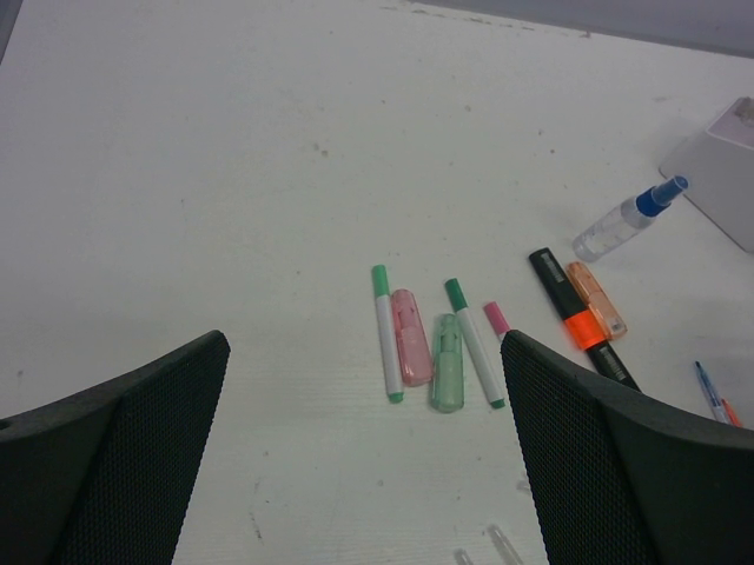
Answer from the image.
The blue-capped bottle located at [629, 218]: how wide?
A) 4.6 centimeters
B) 1.8 centimeters
C) 2.9 centimeters
D) 7.5 centimeters
Answer:
C
longest dimension the blue-capped bottle located at [629, 218]
A) 12.8 centimeters
B) 8.0 centimeters
Answer:
A
depth from camera for the green highlighter located at [449, 358]
A) 22.0 centimeters
B) 39.8 centimeters
Answer:
B
